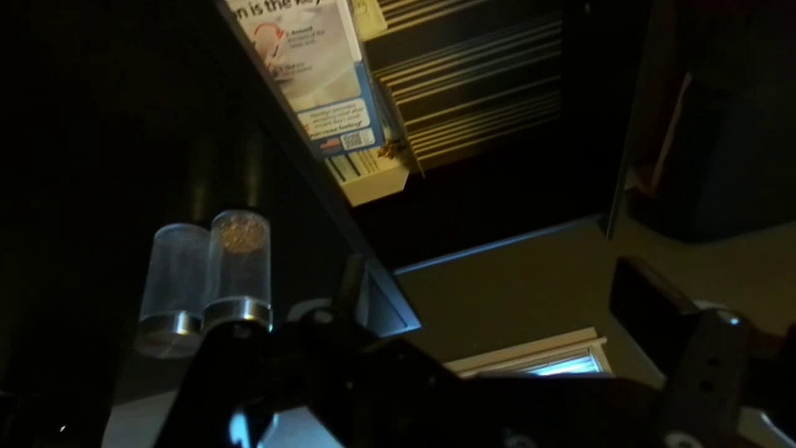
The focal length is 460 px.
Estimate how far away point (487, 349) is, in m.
1.886
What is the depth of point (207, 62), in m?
0.245
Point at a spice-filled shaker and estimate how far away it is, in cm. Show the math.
Location: (239, 267)
Edge pixels: (209, 270), (270, 270)
Apparent size = 270 - 209 = 61 px
True size ~ 4.1 cm
Depth = focal length * true size / apparent size = 460 * 4.1 / 61 = 30.9 cm
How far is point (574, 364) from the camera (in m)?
1.761
